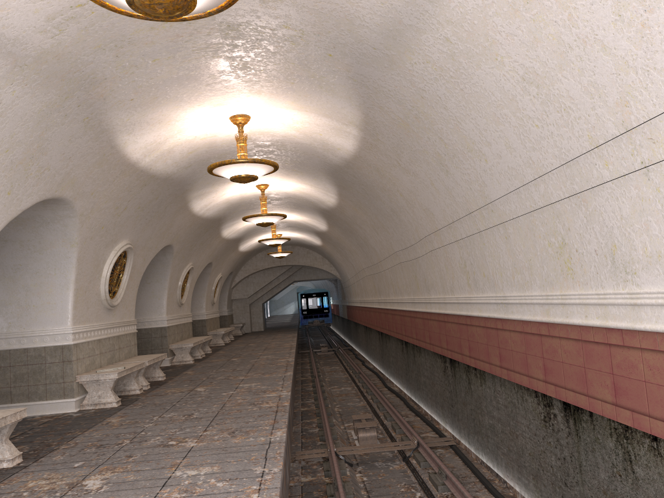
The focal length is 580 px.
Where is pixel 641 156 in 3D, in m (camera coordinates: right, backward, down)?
(1.83, -3.40, -0.55)

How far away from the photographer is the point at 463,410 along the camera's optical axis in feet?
28.3

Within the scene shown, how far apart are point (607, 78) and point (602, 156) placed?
22.9 inches

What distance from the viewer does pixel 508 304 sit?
6.09 m

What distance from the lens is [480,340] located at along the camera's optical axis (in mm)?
7197

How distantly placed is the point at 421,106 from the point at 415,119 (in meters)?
0.36

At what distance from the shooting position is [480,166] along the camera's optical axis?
5695 mm

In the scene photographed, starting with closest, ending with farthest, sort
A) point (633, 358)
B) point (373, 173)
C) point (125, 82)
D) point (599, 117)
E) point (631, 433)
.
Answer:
point (599, 117), point (633, 358), point (631, 433), point (125, 82), point (373, 173)

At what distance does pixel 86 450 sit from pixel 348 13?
16.2 feet

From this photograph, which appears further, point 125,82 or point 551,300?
point 125,82

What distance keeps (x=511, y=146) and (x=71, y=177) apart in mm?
5198

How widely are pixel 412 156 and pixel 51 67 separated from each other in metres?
4.10

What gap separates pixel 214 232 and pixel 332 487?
34.1 ft

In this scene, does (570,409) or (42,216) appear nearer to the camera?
(570,409)

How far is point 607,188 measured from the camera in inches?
152

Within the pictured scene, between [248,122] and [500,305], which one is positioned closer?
[500,305]

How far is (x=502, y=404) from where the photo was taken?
688cm

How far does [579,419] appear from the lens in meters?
4.94

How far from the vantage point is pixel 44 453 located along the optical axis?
19.3 ft

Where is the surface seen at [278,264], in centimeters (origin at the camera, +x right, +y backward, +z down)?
(-255, -2725, 75)

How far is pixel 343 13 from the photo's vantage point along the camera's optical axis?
4.96 metres

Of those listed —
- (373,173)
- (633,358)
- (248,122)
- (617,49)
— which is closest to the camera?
(617,49)

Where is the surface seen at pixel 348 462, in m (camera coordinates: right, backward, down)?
(0.23, -8.27, 3.06)
